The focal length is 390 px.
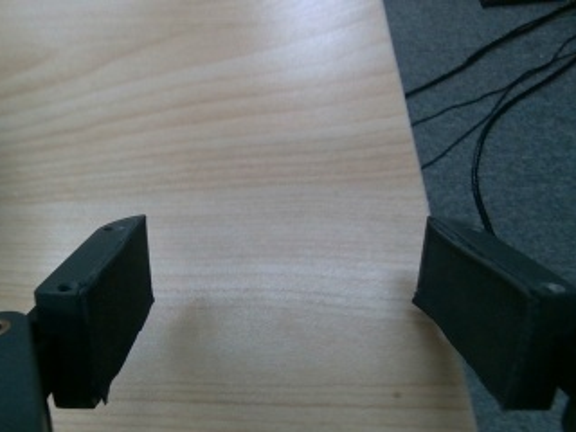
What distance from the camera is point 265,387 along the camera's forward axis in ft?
0.350

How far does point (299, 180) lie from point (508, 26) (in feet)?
4.052

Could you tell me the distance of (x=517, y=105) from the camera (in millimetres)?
981

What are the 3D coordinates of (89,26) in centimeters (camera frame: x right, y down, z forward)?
(-9.7, -9.2, 18.1)

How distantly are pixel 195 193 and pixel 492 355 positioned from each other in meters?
0.098

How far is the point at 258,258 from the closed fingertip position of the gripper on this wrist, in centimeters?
1.5

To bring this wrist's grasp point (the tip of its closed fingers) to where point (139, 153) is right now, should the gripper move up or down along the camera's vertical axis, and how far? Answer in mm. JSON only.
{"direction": "up", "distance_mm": 32}

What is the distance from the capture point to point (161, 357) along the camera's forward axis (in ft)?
0.364

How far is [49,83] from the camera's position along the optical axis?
0.164 metres

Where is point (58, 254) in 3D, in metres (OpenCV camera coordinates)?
(-0.078, 0.013, 0.126)

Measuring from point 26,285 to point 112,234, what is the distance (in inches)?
2.50

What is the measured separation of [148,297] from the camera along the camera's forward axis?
10.4cm

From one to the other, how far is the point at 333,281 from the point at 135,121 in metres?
0.099

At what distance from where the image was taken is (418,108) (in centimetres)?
99.2

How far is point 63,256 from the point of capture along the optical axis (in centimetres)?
12.5

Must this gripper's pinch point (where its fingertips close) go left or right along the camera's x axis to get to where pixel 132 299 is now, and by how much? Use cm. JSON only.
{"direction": "left", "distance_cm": 3.3}

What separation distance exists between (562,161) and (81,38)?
100.9 centimetres

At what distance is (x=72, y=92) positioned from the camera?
0.527ft

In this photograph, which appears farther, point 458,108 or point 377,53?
point 458,108

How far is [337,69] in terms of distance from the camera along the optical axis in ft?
0.521

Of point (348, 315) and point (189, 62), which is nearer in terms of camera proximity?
point (348, 315)

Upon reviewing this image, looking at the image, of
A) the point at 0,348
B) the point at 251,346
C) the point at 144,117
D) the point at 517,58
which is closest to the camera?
the point at 0,348

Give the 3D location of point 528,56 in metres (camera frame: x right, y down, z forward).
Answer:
(0.607, -0.405, 1.048)

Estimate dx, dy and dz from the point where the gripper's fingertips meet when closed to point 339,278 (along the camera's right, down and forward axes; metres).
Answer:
(0.017, 0.010, 0.007)

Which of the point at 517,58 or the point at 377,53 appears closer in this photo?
the point at 377,53

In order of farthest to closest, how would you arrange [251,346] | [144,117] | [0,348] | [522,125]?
[522,125] → [144,117] → [251,346] → [0,348]

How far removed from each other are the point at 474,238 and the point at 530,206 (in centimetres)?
90.4
